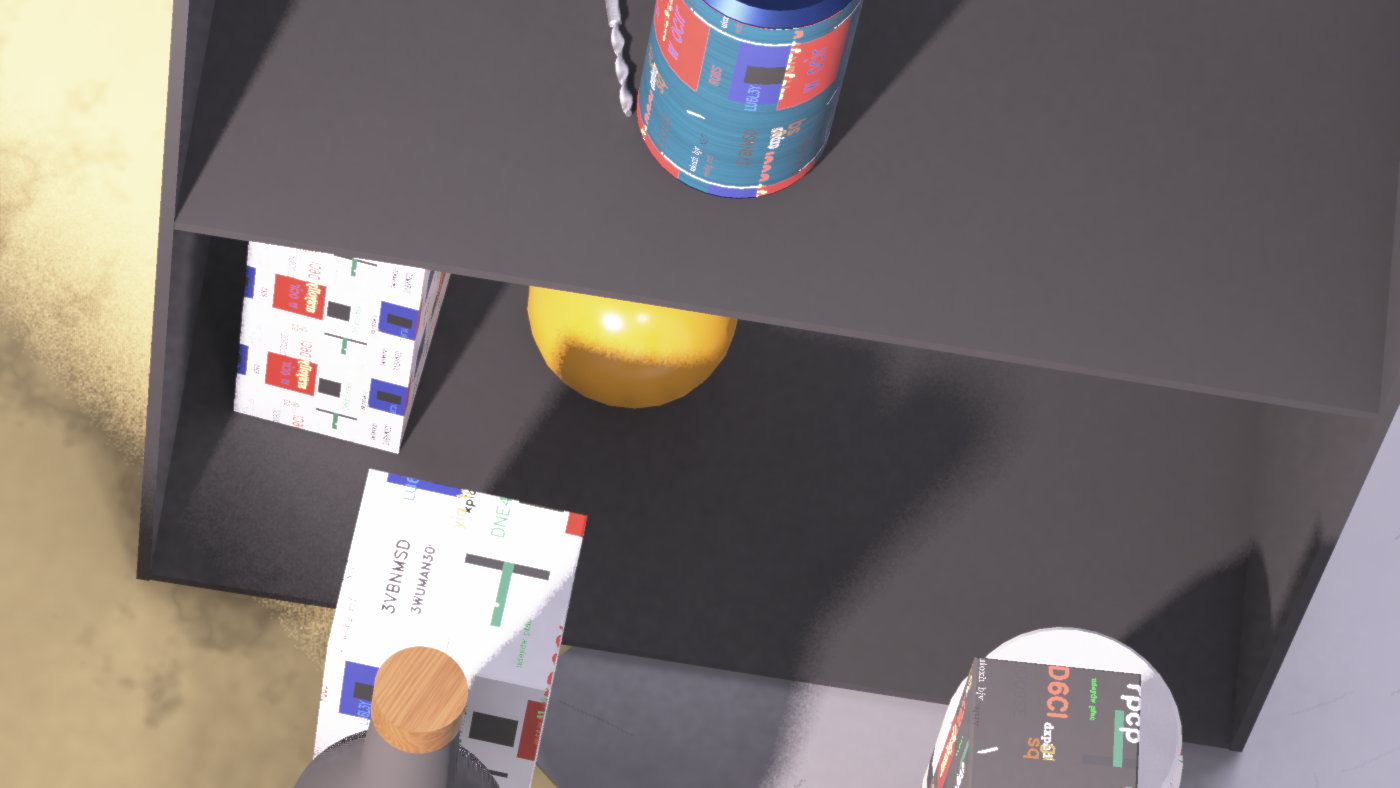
distance camera to the box near [458, 604]	2.14 meters
estimated depth of the point at [754, 360]	2.41 meters
the point at [317, 404] camera depth	2.36 meters
